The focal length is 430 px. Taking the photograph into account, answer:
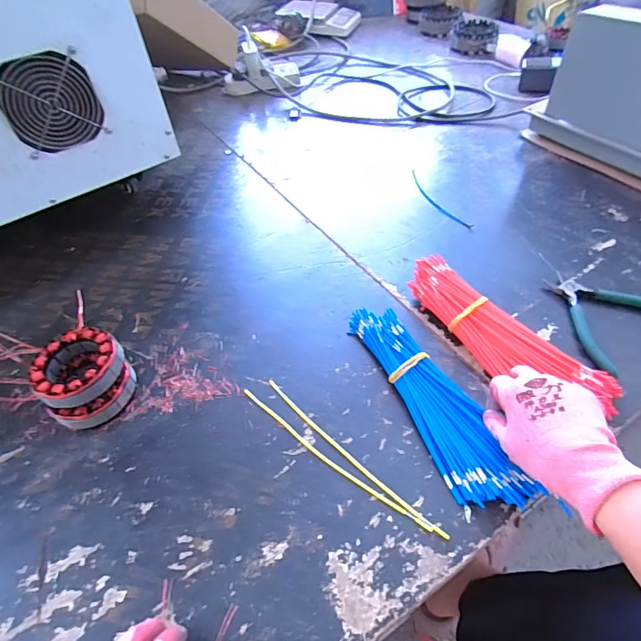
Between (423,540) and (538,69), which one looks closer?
(423,540)

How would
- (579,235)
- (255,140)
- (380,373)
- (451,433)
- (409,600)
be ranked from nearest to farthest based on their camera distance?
1. (409,600)
2. (451,433)
3. (380,373)
4. (579,235)
5. (255,140)

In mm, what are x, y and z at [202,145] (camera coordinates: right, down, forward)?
(-229, -341, 830)

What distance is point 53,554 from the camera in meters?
0.374

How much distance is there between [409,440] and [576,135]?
61.3 centimetres

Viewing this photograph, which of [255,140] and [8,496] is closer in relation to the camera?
[8,496]

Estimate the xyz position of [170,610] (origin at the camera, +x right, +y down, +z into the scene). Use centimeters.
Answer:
(-11.8, 22.8, 33.5)

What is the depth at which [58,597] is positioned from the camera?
35.1 cm

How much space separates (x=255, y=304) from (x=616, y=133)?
61.7 cm

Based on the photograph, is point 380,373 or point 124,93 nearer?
point 380,373

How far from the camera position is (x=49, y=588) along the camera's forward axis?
357 mm

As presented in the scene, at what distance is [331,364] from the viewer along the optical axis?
1.576ft

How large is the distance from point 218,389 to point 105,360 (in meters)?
0.118

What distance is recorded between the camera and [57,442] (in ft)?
1.468

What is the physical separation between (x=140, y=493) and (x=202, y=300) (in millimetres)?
251

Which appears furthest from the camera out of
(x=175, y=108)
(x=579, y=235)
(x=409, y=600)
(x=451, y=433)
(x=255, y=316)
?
(x=175, y=108)

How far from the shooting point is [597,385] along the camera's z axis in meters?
0.400

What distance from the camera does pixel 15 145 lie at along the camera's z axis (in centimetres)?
56.0

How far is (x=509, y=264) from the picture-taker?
22.17 inches

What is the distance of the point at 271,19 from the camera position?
123.5 centimetres

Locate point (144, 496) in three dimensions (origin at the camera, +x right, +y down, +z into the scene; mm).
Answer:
(-166, 166, 402)

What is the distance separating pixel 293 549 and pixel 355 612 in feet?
0.220

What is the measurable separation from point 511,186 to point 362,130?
1.007ft
